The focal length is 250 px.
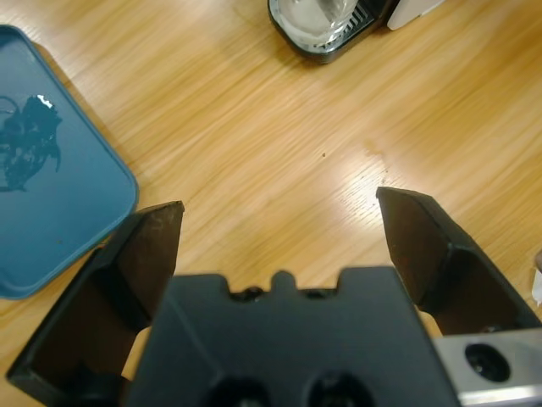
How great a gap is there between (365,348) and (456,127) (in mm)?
291

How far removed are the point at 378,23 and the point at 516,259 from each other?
270 millimetres

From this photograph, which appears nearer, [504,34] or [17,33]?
[17,33]

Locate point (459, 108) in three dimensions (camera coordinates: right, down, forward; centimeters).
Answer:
(18.5, -11.3, 25.3)

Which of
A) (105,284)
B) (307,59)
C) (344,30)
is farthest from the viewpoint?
(307,59)

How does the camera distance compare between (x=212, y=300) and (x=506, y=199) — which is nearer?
(x=212, y=300)

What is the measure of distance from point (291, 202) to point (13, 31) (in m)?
0.323

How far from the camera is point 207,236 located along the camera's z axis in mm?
242

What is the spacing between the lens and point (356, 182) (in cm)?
24.8

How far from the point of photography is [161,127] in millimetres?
242

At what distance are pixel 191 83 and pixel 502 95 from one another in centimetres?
31.7

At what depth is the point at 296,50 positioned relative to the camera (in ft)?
0.755

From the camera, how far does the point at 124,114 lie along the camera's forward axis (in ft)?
0.789

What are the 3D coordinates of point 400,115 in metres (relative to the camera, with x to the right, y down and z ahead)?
(0.123, -0.104, 0.250)

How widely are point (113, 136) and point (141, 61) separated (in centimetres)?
7.8

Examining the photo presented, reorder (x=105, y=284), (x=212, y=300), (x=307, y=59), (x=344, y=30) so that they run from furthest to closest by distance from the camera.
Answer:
(x=307, y=59), (x=344, y=30), (x=105, y=284), (x=212, y=300)

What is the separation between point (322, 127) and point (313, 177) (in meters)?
0.050

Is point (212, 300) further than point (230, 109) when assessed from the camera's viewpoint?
No

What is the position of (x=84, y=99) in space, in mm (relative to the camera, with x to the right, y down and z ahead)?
(-185, -116, 239)

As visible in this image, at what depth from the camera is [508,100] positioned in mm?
254

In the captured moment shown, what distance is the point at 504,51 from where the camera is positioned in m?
0.255

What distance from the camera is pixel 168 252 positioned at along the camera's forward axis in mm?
104

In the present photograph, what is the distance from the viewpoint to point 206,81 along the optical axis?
9.59 inches
